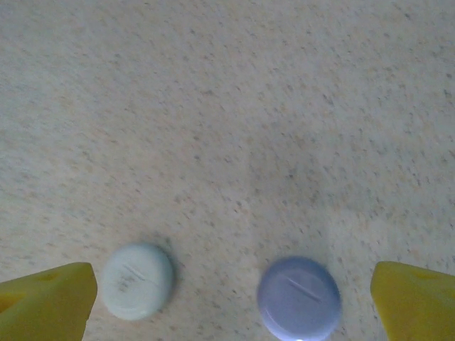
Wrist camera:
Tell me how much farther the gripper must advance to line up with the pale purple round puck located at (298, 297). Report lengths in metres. 0.044
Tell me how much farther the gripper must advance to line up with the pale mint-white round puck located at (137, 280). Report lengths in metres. 0.065
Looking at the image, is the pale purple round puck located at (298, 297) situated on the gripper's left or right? right
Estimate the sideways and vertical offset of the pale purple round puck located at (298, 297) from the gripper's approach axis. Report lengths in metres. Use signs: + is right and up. [0.039, -0.062]
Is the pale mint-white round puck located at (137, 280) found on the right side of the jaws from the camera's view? No
